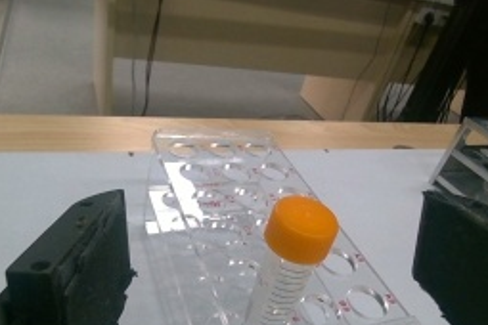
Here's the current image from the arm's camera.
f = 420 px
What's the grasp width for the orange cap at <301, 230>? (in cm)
2.0
